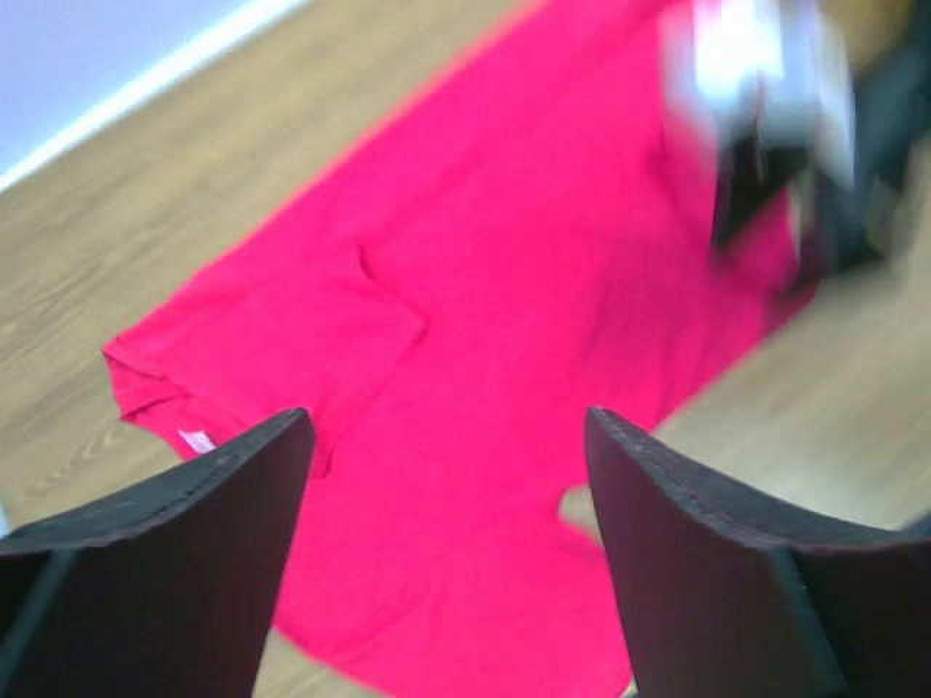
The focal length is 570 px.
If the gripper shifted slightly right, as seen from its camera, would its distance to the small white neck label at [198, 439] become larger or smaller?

larger

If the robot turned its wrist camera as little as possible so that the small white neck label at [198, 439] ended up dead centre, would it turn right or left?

left

